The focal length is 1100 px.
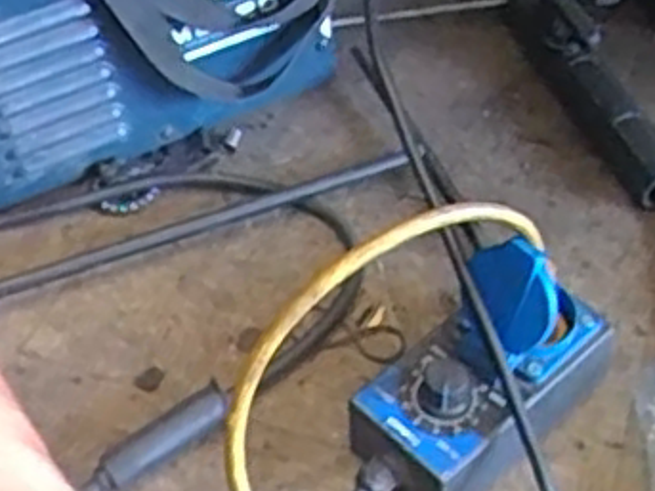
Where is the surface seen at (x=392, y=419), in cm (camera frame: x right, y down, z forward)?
(2.9, 7.7, 49.3)

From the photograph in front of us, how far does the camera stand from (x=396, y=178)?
0.634m

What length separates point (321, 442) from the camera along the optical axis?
1.758 feet

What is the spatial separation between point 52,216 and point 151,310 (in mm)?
98

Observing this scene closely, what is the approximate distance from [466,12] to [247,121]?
165mm

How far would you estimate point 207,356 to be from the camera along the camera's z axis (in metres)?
0.574

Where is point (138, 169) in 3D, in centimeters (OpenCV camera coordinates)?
(-11.3, -4.6, 65.8)

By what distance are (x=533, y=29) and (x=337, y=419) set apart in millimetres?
296

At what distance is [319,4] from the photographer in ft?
2.154

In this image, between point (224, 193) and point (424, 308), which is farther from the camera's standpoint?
point (224, 193)

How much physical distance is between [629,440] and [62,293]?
12.12 inches

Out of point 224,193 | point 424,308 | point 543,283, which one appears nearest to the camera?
point 543,283

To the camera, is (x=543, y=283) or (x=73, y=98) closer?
(x=543, y=283)

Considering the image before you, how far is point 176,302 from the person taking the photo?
600 mm

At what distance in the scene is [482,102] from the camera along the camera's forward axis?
26.85 inches

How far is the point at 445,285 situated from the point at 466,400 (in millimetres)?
112

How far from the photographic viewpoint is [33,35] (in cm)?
58.2

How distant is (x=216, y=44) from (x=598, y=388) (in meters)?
0.288

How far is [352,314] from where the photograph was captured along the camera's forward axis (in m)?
0.585

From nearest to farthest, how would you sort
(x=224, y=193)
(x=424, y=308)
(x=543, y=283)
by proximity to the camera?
(x=543, y=283), (x=424, y=308), (x=224, y=193)

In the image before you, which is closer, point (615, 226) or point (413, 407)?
point (413, 407)

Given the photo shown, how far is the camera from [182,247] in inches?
24.35

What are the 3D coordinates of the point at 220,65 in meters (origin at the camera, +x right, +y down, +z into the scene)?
(-0.063, -0.106, 0.650)
